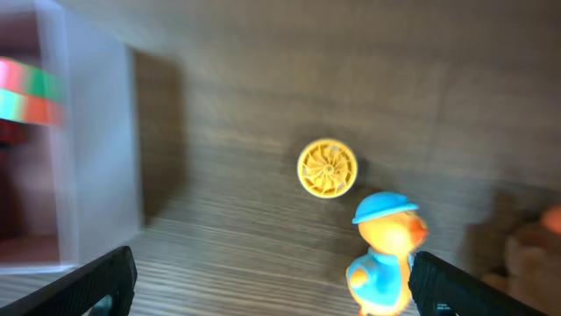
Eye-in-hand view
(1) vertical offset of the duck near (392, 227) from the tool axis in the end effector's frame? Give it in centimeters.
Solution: Down 7.1 centimeters.
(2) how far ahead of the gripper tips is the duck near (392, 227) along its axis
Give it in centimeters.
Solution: 10.7 centimeters.
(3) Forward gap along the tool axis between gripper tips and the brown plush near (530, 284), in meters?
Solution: 0.088 meters.
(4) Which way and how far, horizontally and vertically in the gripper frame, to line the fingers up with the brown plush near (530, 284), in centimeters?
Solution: Right 19.5 centimeters / down 11.0 centimeters.
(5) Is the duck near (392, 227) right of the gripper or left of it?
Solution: Right.
